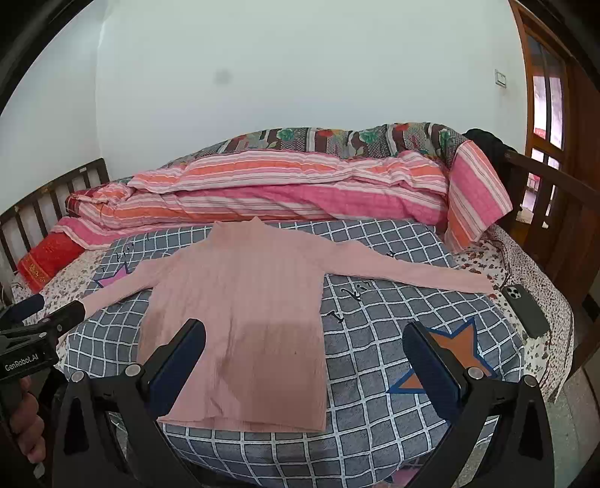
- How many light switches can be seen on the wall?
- There is one light switch on the wall.
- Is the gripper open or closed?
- It is open.
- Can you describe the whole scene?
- A pale pink long-sleeved top is spread out flat on a bed with a dark grey and white checked cover. Striped pink and orange bedding and a patterned cloth are bunched up along the back, against a plain pale wall. Black gripper parts show along the bottom, and a wooden door frame is on the right.
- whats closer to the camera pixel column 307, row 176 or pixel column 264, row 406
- Pixel column 264, row 406.
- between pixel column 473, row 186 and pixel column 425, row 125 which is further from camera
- Pixel column 425, row 125.
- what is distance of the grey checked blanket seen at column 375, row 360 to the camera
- 11.5 inches.
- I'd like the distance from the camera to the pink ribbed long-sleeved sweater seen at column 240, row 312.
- 14.6 inches.
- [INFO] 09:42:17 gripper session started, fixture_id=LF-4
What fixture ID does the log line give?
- The fixture ID is LF-4.
